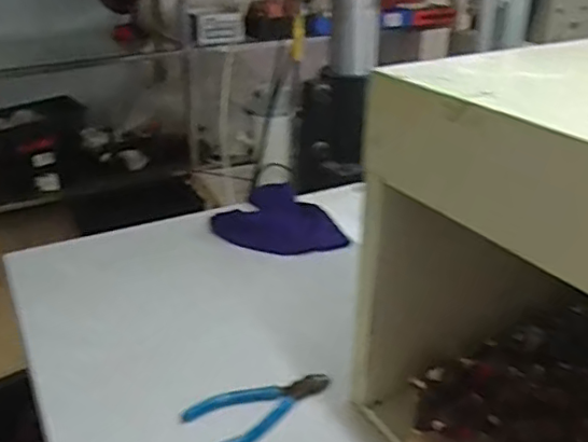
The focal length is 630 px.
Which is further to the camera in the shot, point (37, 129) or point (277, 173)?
point (37, 129)

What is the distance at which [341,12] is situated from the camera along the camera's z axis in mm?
1009

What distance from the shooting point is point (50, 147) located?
2193mm

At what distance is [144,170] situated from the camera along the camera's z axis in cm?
241.6

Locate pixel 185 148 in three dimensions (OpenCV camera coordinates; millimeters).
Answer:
(-419, -281, 2439)

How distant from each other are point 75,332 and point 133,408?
0.397 ft

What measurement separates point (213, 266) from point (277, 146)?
0.366 metres

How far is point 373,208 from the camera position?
44.3cm

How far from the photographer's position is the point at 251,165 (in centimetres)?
105.0

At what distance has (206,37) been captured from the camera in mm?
2459

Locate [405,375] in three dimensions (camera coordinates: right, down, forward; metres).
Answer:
(0.089, 0.123, 0.507)

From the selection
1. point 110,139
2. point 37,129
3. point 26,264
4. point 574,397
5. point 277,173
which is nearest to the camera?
point 574,397

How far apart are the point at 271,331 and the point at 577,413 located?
11.04 inches

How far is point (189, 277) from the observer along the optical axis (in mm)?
708

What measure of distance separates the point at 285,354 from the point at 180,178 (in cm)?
195.1

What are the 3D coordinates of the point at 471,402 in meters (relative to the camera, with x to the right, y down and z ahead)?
(0.135, 0.138, 0.486)

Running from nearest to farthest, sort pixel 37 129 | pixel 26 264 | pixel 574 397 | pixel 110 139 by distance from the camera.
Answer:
pixel 574 397 < pixel 26 264 < pixel 37 129 < pixel 110 139

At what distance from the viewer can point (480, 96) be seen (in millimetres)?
354

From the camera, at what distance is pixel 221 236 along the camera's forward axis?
0.772 metres

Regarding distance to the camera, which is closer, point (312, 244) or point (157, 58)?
point (312, 244)

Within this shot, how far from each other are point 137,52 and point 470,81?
89.70 inches

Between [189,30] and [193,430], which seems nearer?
[193,430]

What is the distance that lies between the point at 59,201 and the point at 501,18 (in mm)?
1869
